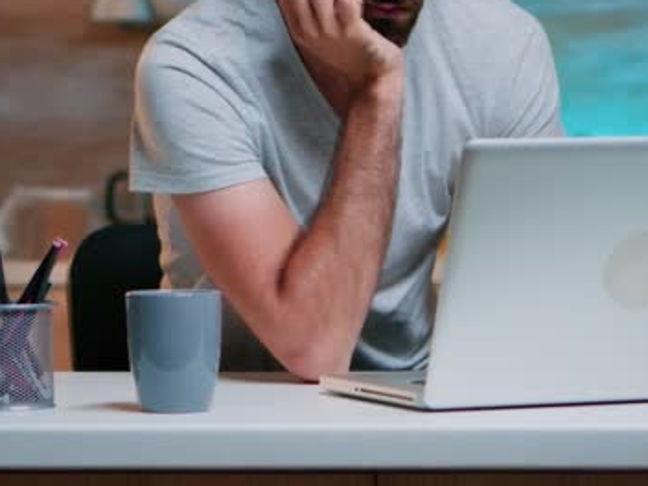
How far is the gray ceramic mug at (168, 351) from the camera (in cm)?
305.6
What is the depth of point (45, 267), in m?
3.181
